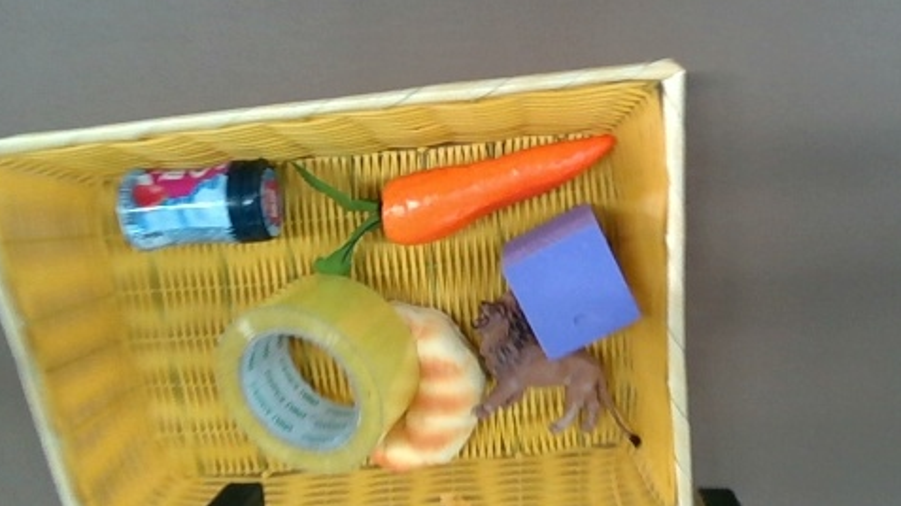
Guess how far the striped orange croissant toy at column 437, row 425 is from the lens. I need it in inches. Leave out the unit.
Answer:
18.1
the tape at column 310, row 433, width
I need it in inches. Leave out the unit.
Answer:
4.7
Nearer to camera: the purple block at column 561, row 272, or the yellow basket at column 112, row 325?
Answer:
purple block
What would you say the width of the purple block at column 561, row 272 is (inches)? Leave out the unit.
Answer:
2.3
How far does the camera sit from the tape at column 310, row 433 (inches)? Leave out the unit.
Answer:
17.9
